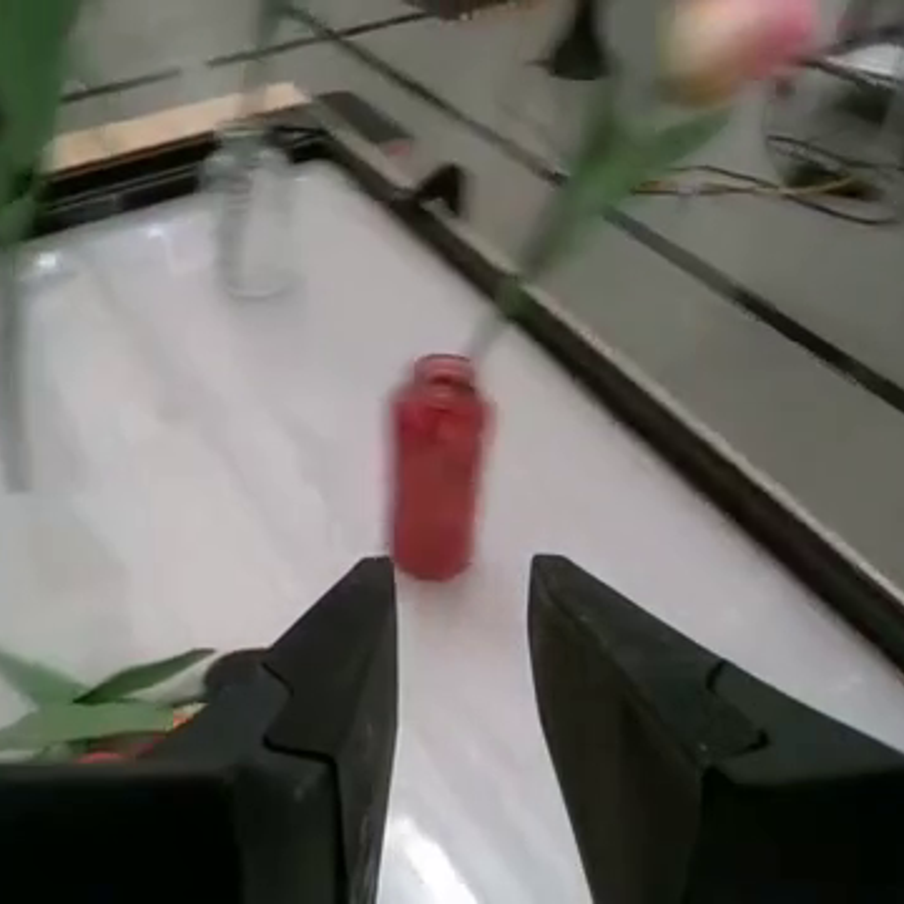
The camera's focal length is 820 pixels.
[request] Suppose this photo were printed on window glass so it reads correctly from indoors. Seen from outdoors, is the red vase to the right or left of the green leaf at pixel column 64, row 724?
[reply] Left
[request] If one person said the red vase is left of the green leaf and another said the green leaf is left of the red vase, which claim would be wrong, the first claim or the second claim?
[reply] The first claim
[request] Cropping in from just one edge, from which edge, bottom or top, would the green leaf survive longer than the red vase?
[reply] Top
